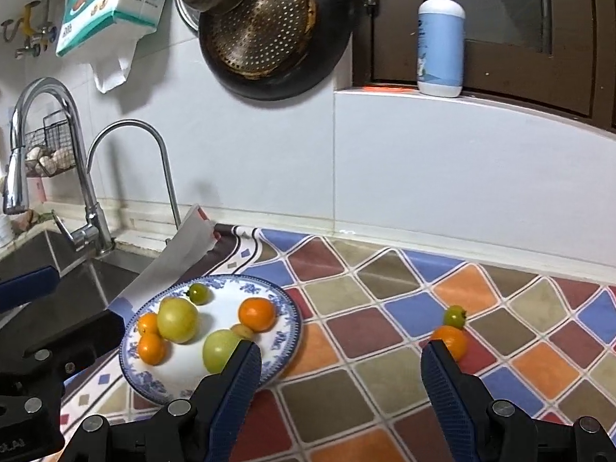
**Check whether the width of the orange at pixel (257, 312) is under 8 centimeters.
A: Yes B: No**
A

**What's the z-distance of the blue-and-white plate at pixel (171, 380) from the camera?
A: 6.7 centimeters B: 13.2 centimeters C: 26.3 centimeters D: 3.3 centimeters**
C

